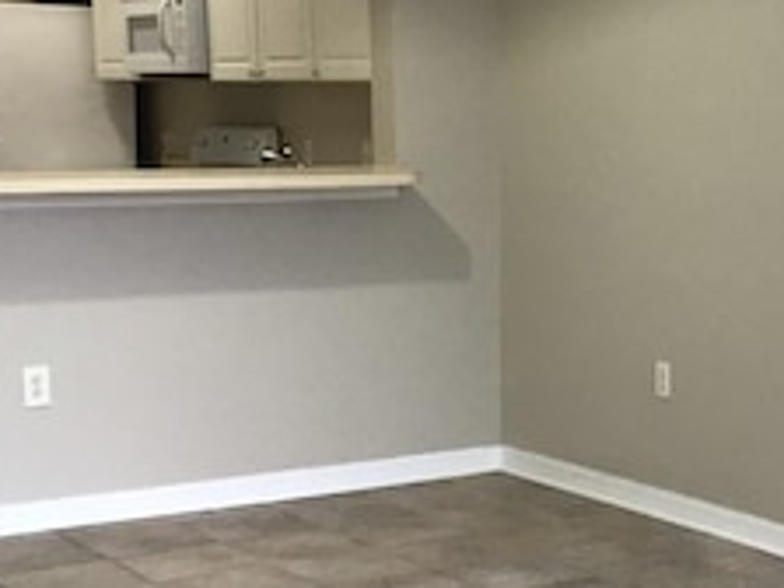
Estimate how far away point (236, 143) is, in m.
6.86
